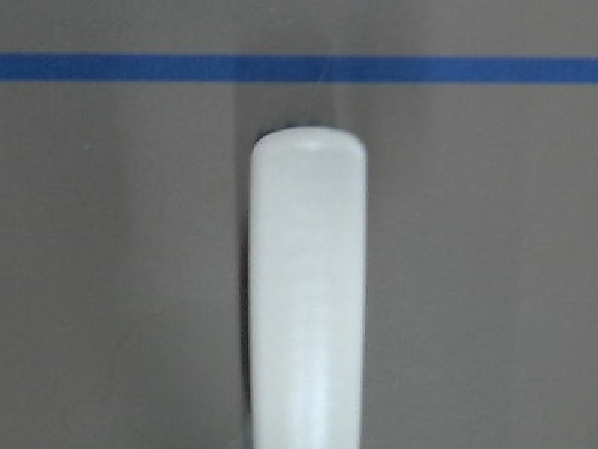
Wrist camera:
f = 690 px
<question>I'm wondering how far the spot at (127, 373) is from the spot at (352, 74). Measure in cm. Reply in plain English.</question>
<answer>roughly 15.4 cm</answer>
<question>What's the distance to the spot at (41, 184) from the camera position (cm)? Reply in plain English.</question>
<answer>It's about 27.2 cm away.</answer>
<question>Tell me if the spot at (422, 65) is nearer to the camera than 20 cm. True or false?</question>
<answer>False.</answer>
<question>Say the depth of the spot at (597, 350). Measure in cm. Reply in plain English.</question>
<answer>30.6 cm, roughly.</answer>
